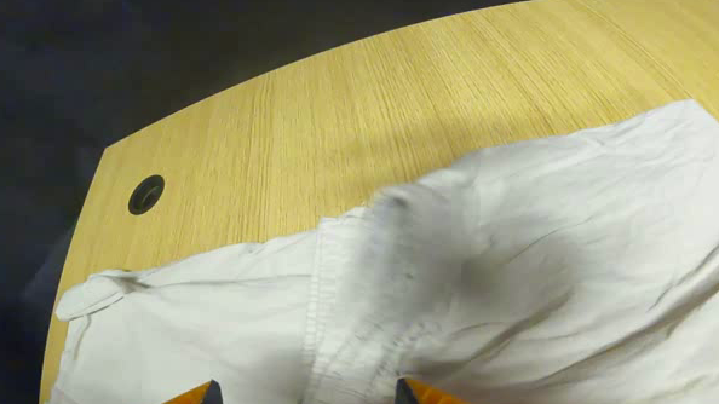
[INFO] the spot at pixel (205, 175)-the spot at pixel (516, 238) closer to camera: spot at pixel (516, 238)
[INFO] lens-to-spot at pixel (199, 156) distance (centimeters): 38.4
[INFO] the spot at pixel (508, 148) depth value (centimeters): 24.8
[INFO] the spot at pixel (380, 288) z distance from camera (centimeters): 19.5
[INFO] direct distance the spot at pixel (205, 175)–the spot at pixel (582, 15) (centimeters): 44.8
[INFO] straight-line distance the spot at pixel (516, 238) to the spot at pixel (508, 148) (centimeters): 8.0
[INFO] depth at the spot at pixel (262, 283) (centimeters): 24.7
